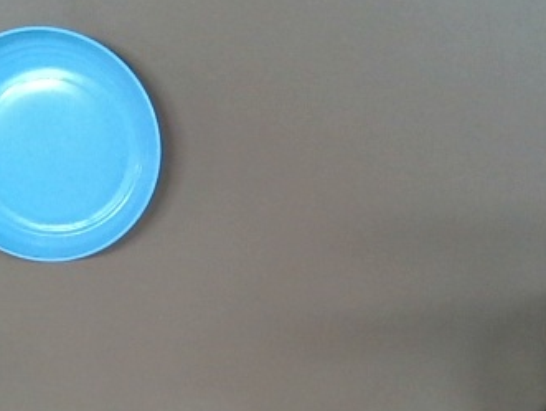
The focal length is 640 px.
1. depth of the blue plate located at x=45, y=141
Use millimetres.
547 millimetres.
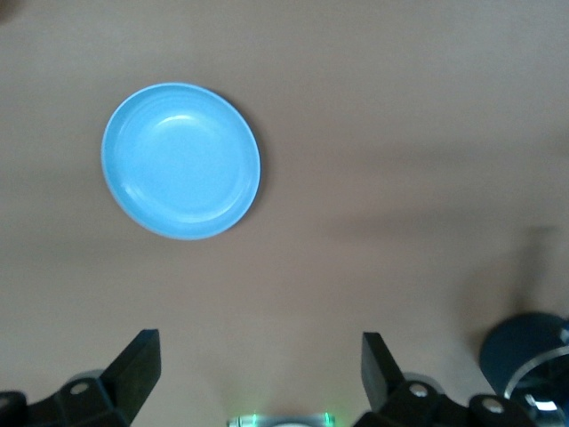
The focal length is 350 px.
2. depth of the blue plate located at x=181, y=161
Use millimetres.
449 millimetres.
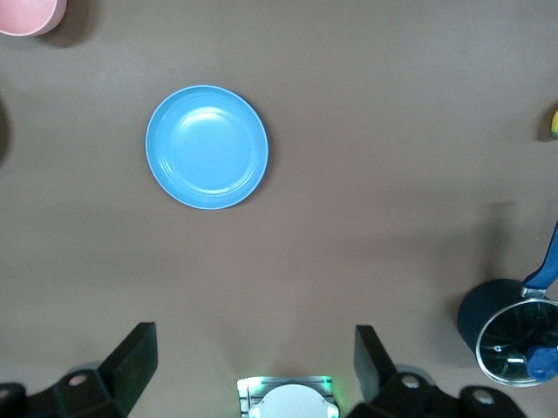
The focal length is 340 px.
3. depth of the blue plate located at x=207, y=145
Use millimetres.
561 millimetres.
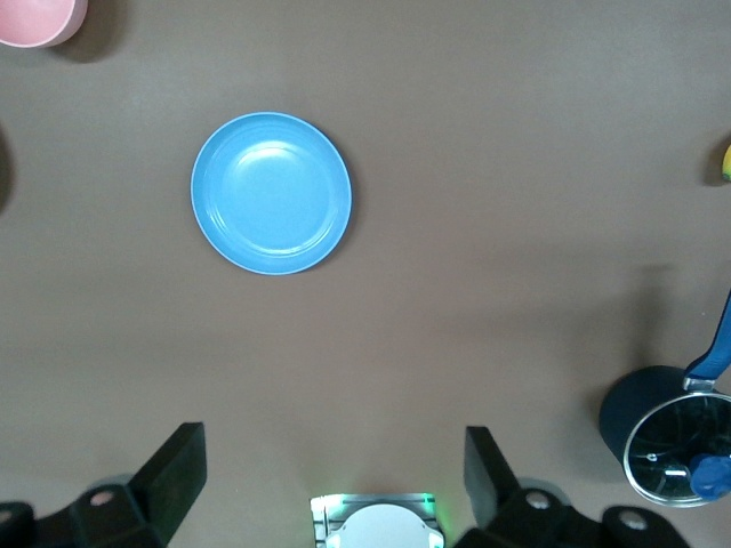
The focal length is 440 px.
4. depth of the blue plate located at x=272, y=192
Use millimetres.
561 millimetres.
